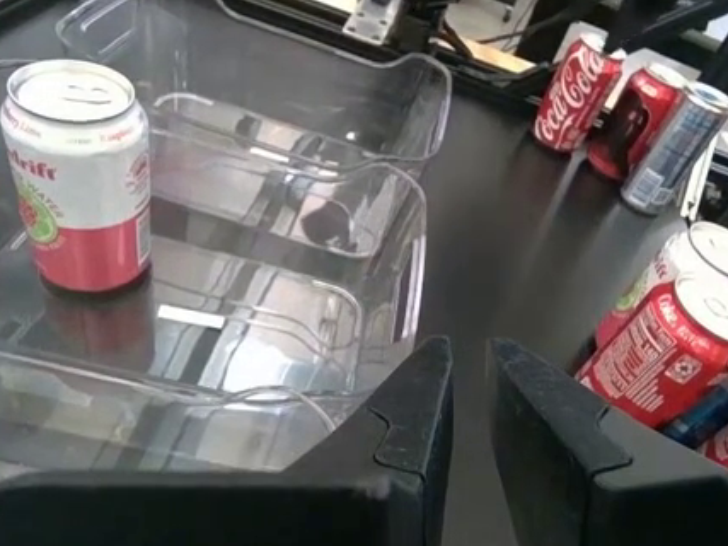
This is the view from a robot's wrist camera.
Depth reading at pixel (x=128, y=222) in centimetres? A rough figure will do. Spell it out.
thirty-three centimetres
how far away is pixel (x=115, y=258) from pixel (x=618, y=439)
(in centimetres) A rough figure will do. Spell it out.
thirty-three centimetres
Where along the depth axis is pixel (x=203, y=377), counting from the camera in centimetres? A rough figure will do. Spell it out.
thirty-four centimetres
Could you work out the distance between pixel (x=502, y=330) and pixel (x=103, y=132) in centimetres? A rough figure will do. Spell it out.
thirty centimetres
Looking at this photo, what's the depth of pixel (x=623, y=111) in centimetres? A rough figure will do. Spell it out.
sixty centimetres
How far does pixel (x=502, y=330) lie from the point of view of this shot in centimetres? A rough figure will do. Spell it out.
forty-three centimetres
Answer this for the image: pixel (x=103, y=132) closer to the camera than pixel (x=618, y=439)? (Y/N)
N
